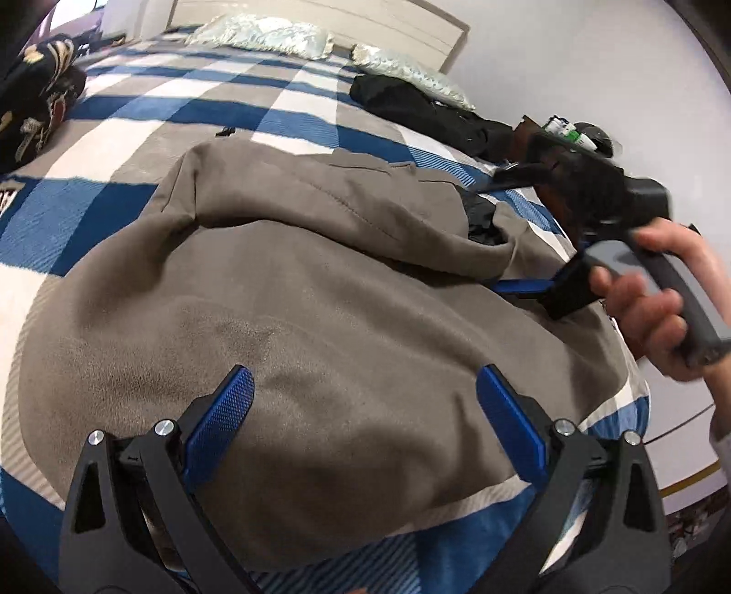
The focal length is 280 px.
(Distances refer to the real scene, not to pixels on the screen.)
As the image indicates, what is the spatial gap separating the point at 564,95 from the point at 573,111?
0.153 meters

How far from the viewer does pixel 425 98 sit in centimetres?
61.9

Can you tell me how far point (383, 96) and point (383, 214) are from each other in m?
0.619

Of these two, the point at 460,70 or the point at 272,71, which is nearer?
the point at 272,71

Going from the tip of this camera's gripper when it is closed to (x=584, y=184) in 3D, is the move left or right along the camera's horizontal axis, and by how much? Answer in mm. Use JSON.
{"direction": "right", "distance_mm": 140}

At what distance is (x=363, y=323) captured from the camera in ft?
0.517

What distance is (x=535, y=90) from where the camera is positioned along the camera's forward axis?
1.257 meters

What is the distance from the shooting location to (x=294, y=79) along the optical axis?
627 mm

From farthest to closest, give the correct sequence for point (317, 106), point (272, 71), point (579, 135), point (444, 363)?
point (579, 135)
point (272, 71)
point (317, 106)
point (444, 363)

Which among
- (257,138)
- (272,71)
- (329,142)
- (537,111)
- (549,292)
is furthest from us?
(537,111)

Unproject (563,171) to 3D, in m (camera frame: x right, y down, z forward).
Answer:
(0.128, -0.081, 0.135)

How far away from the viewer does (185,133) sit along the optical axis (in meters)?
0.298

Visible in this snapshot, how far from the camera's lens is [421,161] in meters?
0.510

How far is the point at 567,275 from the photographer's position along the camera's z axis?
0.173m

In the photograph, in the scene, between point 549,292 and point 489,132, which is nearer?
point 549,292

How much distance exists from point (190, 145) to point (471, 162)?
653 mm

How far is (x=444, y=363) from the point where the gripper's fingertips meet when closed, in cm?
5.0

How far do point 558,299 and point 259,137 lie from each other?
0.426m

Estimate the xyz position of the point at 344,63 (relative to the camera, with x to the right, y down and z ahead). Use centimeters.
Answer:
(-9.4, -114.7, 104.0)

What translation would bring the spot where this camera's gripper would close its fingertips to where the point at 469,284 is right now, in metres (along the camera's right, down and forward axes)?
(0.084, -0.044, 0.083)

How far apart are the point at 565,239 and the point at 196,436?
874mm

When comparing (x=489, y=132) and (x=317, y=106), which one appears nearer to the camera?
(x=317, y=106)

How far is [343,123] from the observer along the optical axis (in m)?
0.499

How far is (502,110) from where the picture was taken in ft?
5.078

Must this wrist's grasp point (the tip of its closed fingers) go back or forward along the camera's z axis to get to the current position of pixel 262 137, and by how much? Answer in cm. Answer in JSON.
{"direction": "forward", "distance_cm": 22.4}

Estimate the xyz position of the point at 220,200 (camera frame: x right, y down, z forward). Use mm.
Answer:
(-98, -66, 168)

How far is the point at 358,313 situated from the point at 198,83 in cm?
68.8
